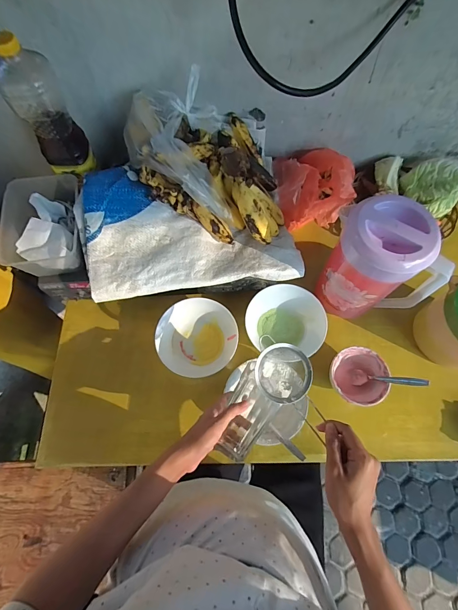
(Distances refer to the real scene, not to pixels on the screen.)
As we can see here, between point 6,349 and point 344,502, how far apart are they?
0.81 m

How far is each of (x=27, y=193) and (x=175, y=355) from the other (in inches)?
15.52

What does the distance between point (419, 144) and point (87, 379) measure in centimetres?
82.5

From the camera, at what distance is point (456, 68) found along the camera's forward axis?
521 millimetres

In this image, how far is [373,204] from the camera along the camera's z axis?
449 millimetres

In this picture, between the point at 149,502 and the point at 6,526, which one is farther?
the point at 6,526

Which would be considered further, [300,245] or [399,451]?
[300,245]

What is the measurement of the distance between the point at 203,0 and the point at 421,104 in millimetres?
422

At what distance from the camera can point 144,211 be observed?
53.0 centimetres

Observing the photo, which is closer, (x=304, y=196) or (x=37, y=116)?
(x=37, y=116)

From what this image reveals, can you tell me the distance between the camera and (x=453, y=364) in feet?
1.89

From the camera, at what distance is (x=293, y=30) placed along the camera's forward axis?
0.47m

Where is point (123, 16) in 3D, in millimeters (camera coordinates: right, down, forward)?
(-148, -406, 441)

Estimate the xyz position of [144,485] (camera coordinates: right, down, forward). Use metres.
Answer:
(-0.099, 0.212, 0.367)

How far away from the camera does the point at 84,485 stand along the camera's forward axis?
2.444 feet

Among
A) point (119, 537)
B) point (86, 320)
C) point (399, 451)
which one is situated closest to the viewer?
point (119, 537)

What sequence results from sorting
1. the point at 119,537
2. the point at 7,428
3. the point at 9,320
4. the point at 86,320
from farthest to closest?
the point at 7,428
the point at 9,320
the point at 86,320
the point at 119,537

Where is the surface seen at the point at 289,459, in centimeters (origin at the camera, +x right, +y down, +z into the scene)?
(9.9, 25.2, 51.2)

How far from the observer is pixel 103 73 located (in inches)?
20.40

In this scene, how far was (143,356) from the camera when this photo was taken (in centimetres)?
59.5

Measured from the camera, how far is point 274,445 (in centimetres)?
52.6

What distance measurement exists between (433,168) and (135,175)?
1.976 feet

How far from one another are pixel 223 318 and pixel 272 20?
0.47 meters
